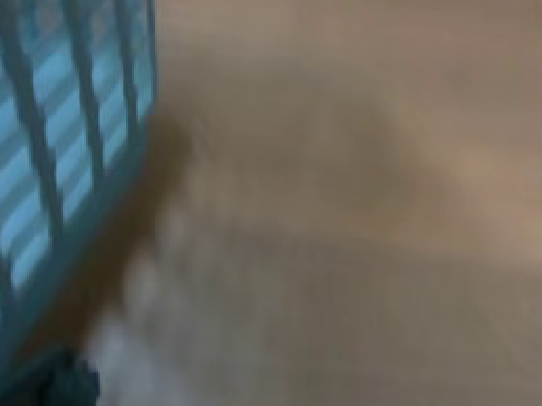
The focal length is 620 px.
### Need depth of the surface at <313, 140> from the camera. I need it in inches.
15.7

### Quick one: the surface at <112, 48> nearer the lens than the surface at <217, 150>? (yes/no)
yes

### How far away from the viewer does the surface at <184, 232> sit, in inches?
13.8

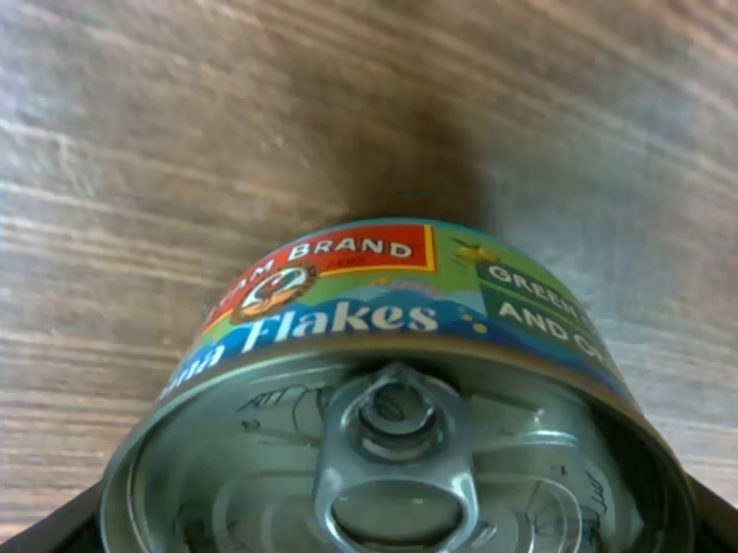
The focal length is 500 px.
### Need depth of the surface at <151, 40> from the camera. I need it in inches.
2.7

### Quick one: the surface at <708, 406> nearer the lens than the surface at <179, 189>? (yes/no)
no

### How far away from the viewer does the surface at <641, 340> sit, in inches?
4.8

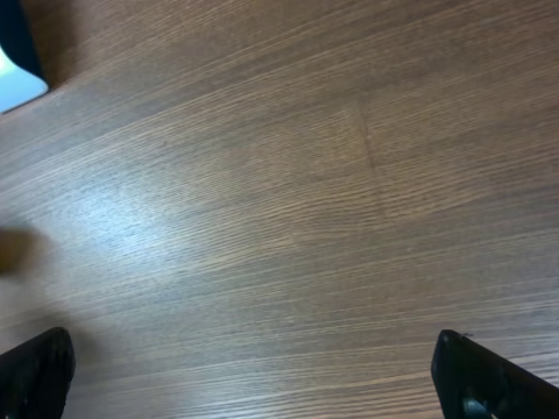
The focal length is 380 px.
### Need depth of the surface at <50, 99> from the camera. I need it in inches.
14.2

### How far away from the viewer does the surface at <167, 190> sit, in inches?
13.4

